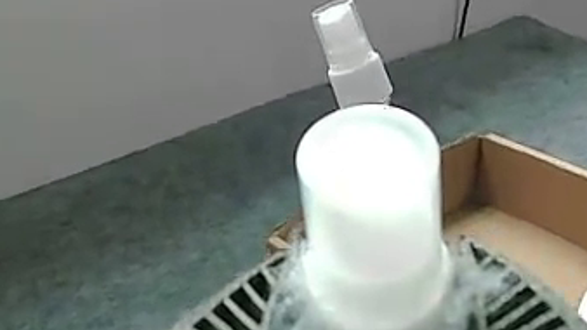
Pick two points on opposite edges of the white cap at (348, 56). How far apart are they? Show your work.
Real size ~ 1.9 cm
Edge pixels: (328, 63), (371, 48)
Size in pixels = sqrt((371 - 328)**2 + (63 - 48)**2) = 46 px
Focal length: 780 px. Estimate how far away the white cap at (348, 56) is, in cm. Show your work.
Depth = focal length * real size / size in pixels = 780 * 1.9 / 46 = 32.2 cm
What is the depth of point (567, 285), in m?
0.390
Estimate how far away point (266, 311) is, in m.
0.116
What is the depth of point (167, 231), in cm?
44.8
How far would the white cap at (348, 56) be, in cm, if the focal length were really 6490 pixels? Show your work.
Depth = focal length * real size / size in pixels = 6490 * 1.9 / 46 = 268.1 cm
